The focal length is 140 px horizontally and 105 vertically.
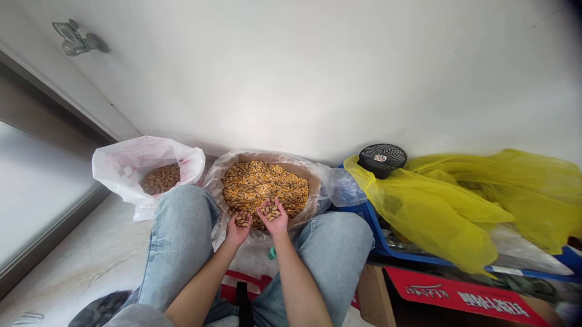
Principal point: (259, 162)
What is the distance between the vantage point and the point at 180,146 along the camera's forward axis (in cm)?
64.8

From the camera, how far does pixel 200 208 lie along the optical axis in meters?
0.350

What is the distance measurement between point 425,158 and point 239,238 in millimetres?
807

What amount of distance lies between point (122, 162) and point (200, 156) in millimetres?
312

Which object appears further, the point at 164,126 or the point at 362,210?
the point at 164,126

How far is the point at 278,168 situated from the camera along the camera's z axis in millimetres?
786

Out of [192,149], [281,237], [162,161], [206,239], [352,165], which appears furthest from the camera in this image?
[162,161]

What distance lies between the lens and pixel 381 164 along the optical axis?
1.861 feet

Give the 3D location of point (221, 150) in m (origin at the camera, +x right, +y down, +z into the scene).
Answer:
(-0.223, -0.090, 0.836)

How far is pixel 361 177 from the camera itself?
1.728 feet

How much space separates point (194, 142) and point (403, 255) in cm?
95.2

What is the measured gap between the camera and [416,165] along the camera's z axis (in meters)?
0.581

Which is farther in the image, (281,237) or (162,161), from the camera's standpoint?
(162,161)

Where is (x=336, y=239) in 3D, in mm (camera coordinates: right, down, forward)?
(185, 246, 343)

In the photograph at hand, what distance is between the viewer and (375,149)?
0.575 metres

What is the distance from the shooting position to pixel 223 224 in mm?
522

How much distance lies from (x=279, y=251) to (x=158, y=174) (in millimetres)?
777

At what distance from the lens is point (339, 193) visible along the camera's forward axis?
0.549 metres

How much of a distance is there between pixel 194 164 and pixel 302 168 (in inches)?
20.18

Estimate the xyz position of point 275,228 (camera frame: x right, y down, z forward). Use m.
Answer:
(0.049, 0.265, 0.432)

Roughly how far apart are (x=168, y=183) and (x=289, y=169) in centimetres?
65.4

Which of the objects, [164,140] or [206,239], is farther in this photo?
[164,140]

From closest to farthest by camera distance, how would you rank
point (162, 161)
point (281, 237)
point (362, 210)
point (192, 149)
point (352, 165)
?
point (281, 237) → point (362, 210) → point (352, 165) → point (192, 149) → point (162, 161)
